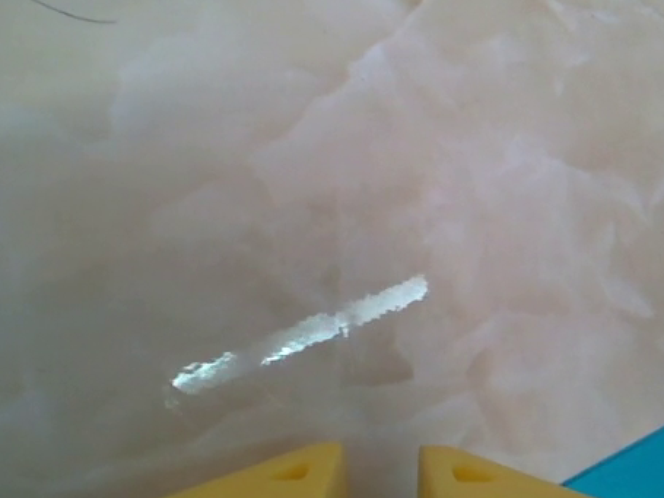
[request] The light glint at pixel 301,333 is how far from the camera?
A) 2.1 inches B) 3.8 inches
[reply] B
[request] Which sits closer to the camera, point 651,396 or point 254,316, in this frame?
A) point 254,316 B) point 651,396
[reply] A
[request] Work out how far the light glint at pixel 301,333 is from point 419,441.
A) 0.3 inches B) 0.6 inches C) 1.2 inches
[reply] C
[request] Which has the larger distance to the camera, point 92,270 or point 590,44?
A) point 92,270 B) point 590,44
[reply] B
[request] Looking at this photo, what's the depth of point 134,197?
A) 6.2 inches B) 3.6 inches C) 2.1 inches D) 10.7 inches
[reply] B
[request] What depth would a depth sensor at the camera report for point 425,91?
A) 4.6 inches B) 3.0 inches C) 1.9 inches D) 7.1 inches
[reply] A
